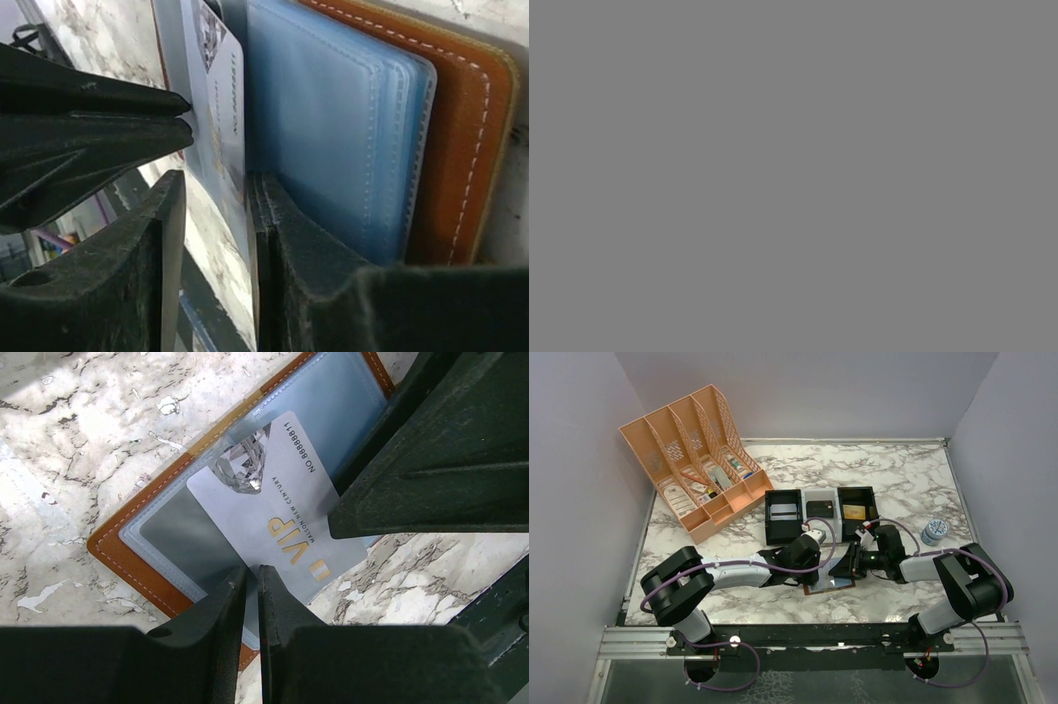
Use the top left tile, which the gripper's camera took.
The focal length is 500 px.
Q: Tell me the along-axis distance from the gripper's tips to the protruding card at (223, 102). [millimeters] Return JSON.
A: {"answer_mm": 18}
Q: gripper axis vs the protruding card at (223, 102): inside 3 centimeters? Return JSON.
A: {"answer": true}
